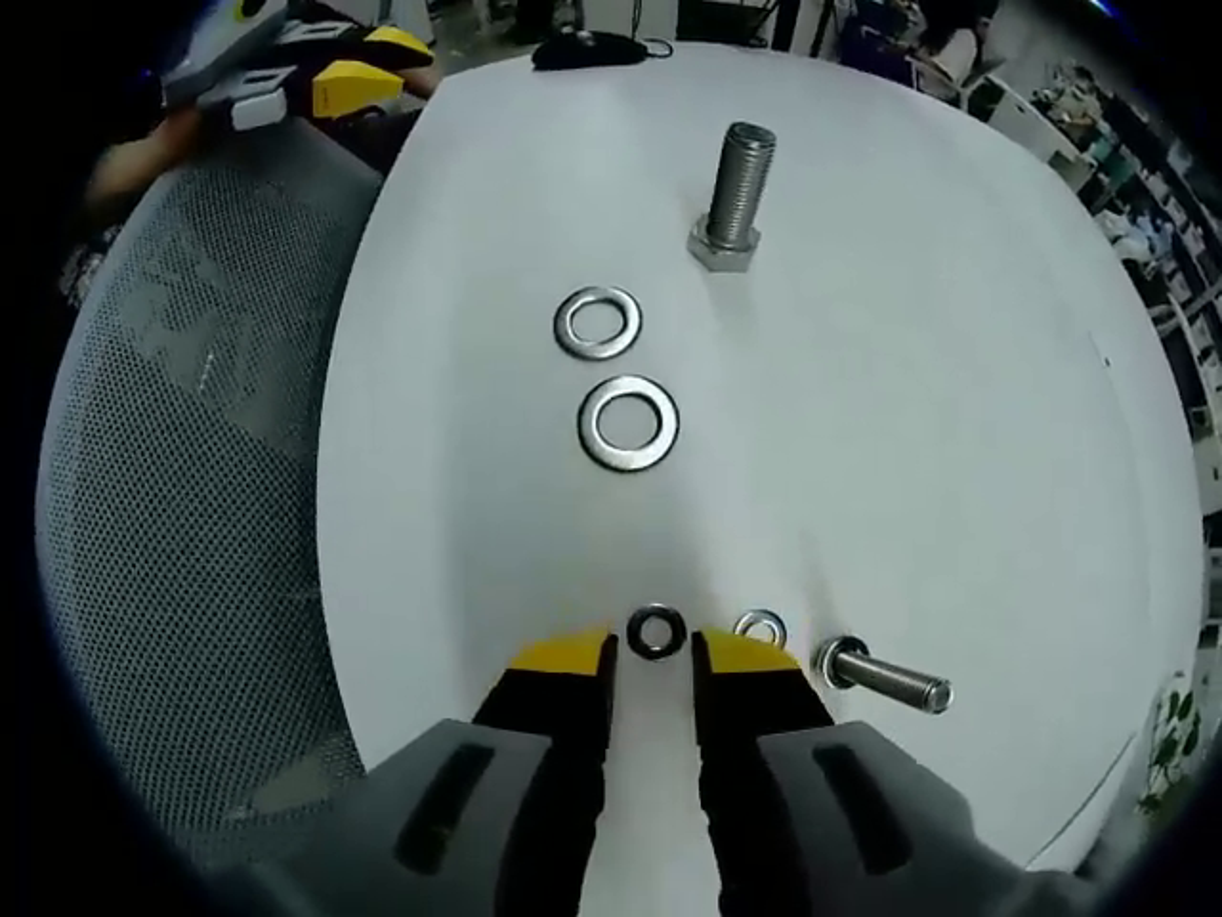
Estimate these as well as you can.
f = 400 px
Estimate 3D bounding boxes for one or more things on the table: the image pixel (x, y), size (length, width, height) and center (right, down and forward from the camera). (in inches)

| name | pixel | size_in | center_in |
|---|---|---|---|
| silver metal bolt | [844, 661] | [0.7, 0.7, 2.4] | [2.9, 2.4, 3.4] |

